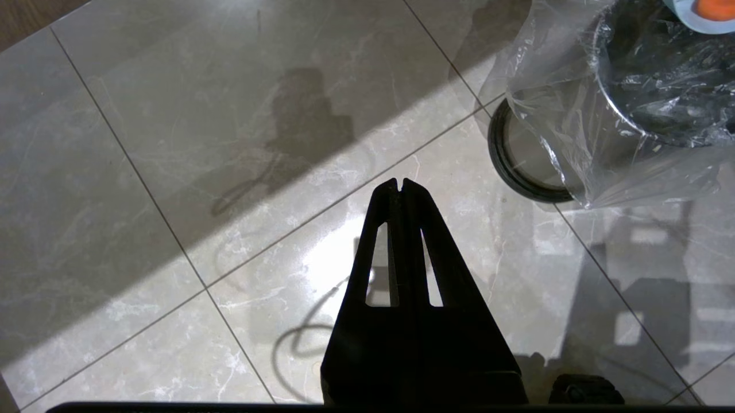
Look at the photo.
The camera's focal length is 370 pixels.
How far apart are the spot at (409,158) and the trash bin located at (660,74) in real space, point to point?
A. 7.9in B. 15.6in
B. 15.6in
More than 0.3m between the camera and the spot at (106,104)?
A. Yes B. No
A. Yes
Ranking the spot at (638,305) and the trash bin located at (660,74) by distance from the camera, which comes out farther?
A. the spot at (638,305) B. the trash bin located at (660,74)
A. the spot at (638,305)
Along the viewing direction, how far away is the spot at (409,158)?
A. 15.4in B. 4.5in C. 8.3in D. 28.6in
D. 28.6in
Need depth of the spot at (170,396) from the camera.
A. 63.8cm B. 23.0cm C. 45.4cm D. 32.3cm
A. 63.8cm
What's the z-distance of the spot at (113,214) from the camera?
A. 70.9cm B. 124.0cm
A. 70.9cm
